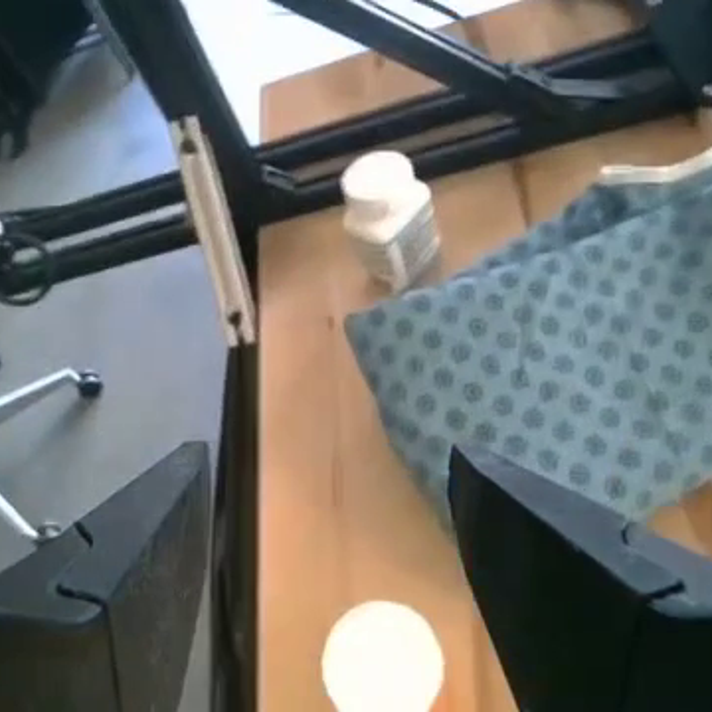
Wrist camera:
the small white roll near (380, 653) distance (gripper tips) = 16.9 centimeters
